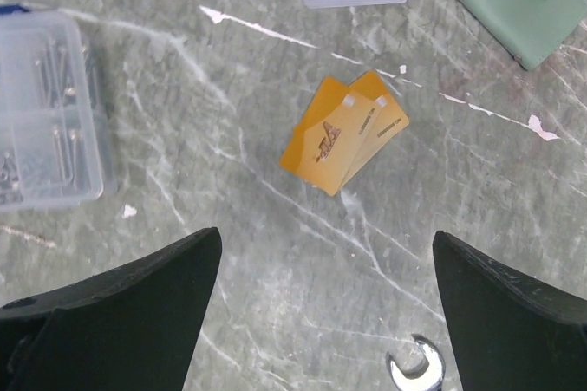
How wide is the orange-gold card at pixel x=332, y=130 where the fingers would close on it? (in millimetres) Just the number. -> 54
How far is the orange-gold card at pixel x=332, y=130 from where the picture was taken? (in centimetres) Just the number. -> 31.5
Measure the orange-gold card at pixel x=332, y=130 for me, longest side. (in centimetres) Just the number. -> 8.5
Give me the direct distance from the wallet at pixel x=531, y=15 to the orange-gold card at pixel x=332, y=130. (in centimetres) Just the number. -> 19.7
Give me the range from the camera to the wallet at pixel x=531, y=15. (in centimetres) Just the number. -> 31.7
